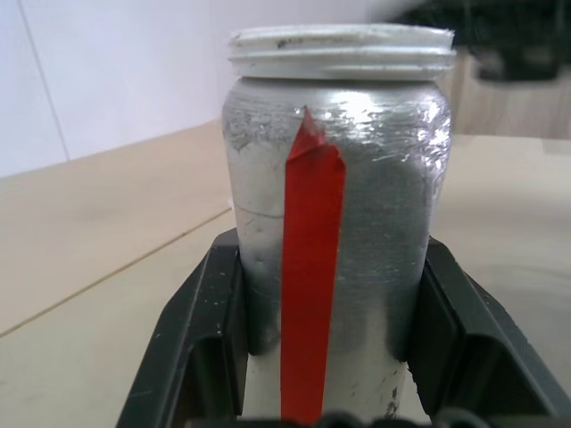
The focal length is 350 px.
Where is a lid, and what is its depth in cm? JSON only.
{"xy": [377, 51], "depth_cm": 5.5}
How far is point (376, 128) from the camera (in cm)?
5.7
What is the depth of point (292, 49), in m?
0.056
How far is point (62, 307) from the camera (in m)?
0.236
